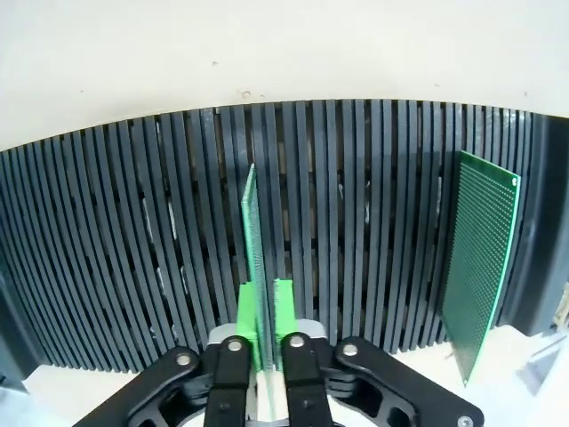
The z-distance from the camera to the point at (183, 240) is 18 centimeters.
The photo places the point at (27, 226) at a depth of 16 centimeters.
Seen from the camera, the point at (73, 392) lies at a depth of 24 centimeters.
